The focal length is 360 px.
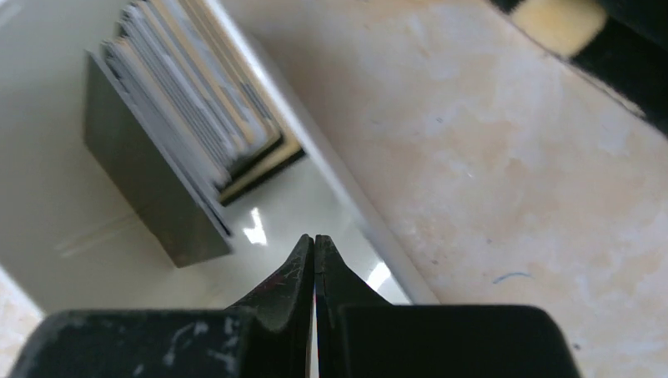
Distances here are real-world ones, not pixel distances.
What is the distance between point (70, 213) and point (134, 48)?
0.218 feet

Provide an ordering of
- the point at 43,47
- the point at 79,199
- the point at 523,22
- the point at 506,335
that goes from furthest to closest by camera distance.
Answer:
the point at 523,22 > the point at 79,199 > the point at 43,47 > the point at 506,335

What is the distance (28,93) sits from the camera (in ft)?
0.381

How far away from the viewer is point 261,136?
0.112 metres

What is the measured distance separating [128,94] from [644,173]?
226 millimetres

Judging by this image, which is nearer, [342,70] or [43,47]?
[43,47]

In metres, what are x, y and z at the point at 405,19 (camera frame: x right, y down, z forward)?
(0.033, -0.078, 0.166)

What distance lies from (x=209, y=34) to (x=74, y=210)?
0.084m

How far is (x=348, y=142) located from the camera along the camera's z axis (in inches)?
6.92

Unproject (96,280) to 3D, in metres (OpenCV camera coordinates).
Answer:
(-0.087, 0.033, 0.128)

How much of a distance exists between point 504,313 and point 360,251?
0.499 ft

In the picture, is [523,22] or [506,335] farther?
[523,22]

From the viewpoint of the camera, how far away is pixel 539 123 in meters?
0.173

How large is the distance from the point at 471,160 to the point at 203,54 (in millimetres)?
130

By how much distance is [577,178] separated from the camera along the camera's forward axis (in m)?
0.178

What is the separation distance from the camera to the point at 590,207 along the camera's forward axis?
0.180 m

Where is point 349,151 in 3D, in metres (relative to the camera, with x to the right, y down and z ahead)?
(0.008, -0.018, 0.177)

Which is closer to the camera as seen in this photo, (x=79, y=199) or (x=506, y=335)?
(x=506, y=335)

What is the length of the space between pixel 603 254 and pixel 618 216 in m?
0.021

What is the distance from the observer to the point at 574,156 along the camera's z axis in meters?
0.176

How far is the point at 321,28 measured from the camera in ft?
0.548

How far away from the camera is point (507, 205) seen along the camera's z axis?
0.181 m

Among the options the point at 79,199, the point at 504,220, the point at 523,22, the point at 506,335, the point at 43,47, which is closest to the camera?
the point at 506,335
